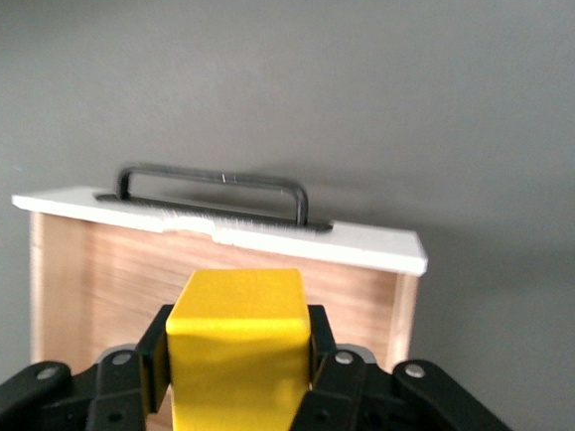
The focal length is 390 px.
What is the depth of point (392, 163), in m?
0.392
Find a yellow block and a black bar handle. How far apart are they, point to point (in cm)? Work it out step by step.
Yellow block: at (238, 324), depth ≈ 12.1 cm
Black bar handle: at (258, 182), depth ≈ 32.5 cm
Difference in the image plane ≈ 5.1 cm
Depth difference = 32.5 - 12.1 = 20.4 cm
Total distance = √(difference in the image plane² + depth difference²) = √(5.1² + 20.4²) = 21.0 cm
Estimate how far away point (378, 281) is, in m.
0.334
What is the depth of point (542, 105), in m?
0.346
